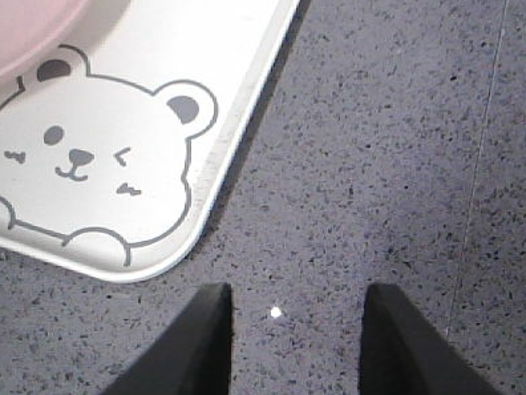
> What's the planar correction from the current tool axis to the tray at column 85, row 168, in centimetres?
left: 9.5 centimetres and down: 3.7 centimetres
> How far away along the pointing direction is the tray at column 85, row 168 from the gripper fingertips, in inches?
around 7.0 inches
